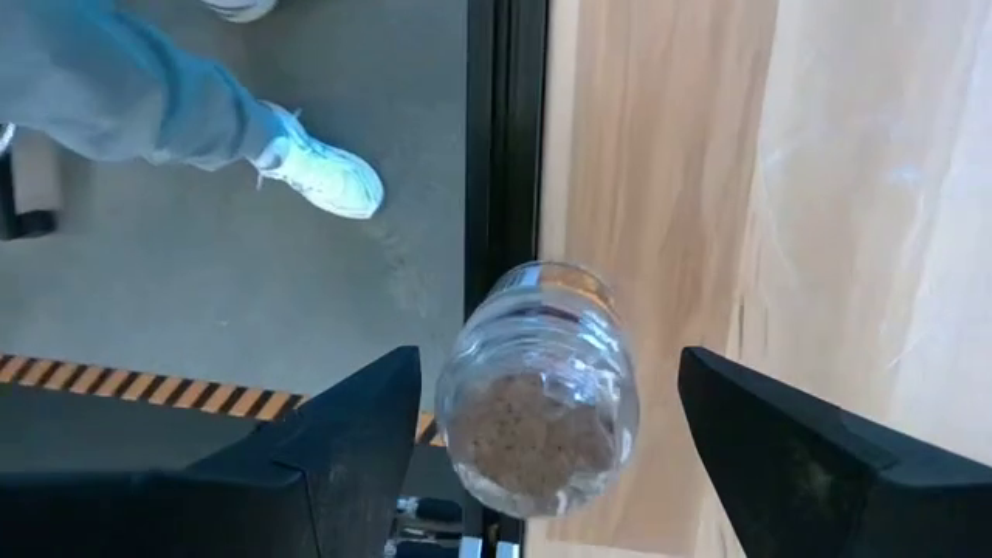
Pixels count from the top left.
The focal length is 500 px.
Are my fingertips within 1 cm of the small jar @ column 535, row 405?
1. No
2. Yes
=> 1
